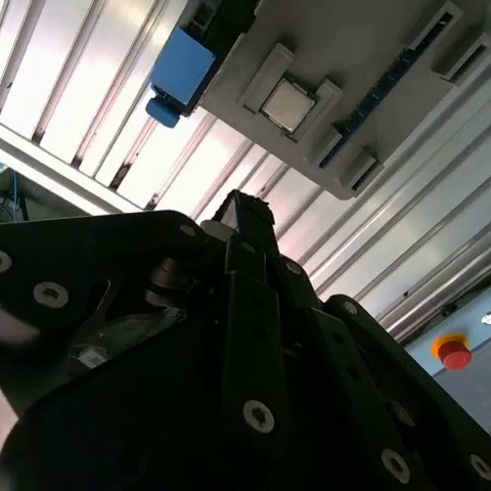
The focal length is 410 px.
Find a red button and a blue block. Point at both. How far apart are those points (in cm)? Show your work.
Red button: at (455, 355), depth ≈ 40.2 cm
Blue block: at (184, 61), depth ≈ 18.0 cm
Gap in the image plane ≈ 31.8 cm
Depth gap = 40.2 - 18.0 = 22.2 cm
Straight-line distance = sqrt(gap in the image plane^2 + depth gap^2) = sqrt(31.8^2 + 22.2^2) = 38.8 cm
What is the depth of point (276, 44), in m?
0.30
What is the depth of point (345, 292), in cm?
44.0
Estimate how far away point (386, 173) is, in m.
0.37
